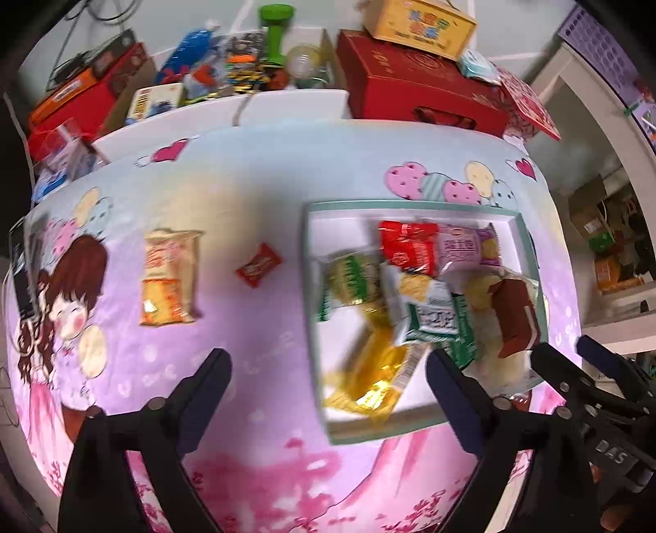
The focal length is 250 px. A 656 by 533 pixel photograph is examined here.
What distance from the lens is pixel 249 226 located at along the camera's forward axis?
251mm

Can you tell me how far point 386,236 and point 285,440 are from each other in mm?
214

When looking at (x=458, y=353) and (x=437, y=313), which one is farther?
(x=458, y=353)

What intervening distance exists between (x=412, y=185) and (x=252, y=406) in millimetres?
305

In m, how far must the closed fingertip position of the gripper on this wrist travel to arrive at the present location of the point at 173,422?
0.085

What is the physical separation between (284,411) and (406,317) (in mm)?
144

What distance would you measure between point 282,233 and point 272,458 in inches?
9.03

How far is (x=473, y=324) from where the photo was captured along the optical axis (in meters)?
0.246

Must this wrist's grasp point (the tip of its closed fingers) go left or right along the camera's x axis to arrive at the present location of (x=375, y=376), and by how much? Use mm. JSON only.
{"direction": "right", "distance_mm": 40}

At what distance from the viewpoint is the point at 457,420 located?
7.6 centimetres

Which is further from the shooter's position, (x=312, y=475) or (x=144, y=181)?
(x=144, y=181)

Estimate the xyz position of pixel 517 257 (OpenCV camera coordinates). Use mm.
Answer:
(263, -33, 274)

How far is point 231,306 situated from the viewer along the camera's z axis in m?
0.231

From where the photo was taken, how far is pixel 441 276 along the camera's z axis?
0.245m

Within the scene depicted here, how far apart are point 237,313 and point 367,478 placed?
21.8 centimetres

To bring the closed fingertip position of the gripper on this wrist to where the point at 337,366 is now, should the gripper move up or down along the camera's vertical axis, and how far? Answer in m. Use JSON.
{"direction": "down", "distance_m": 0.045}

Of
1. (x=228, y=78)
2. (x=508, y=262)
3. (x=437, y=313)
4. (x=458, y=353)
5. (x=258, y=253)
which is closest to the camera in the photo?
(x=437, y=313)

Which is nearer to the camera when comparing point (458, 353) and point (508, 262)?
point (458, 353)

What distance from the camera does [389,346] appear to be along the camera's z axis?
0.196m

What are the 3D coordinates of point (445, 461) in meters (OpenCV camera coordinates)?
(0.135, 0.204, 0.209)

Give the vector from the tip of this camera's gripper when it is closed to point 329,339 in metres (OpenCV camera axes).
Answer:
(0.003, 0.020, 0.102)

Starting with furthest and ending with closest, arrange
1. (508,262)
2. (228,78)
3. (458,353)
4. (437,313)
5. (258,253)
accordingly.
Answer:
(228,78)
(508,262)
(258,253)
(458,353)
(437,313)

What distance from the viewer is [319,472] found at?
0.201 metres

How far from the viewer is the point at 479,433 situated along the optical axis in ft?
0.199

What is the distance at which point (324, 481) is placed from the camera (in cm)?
19.9

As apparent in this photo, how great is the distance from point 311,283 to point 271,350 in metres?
0.074

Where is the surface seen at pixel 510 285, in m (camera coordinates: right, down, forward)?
(0.176, 0.004, 0.196)
